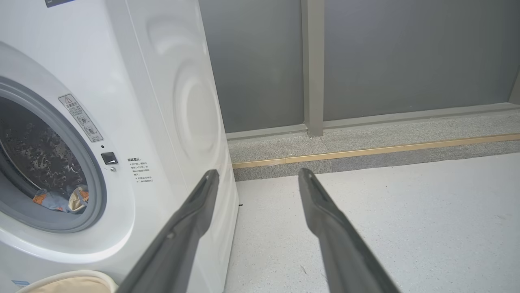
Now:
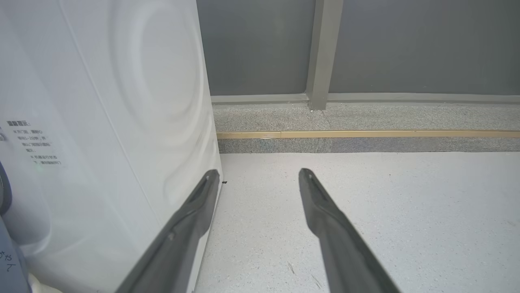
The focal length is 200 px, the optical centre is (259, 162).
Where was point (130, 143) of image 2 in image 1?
[184, 169]
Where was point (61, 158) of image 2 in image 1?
[154, 177]
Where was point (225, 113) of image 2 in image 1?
[236, 147]
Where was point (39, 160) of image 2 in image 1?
[140, 180]
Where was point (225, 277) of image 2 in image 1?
[248, 281]
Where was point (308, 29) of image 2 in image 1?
[300, 73]
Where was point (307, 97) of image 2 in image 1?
[306, 127]
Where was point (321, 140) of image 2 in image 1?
[321, 161]
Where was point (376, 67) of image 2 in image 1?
[363, 95]
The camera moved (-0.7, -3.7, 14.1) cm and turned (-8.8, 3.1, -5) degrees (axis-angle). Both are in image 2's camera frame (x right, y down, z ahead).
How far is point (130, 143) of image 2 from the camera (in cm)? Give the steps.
Same point in image 1: (184, 169)
Lens distortion: small
With the camera's turn undone = (184, 169) rotated by (8.8, -3.1, 5) degrees = (172, 131)
Shift in x = 172 - 130 = 42 px
Pixels from centre = 172 - 259 = -87 px
Depth = (focal length · move right - pixels from centre · move ahead) / shift = (200 · (-0.7) - (-87) · 14.1) / 42 = (-140 - (-1226.7)) / 42 = 1086.7 / 42 = 25.9 cm
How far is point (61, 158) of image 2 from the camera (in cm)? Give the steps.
Same point in image 1: (154, 177)
Lens distortion: too large to triangulate
Depth by eye ≈ 18.5 cm
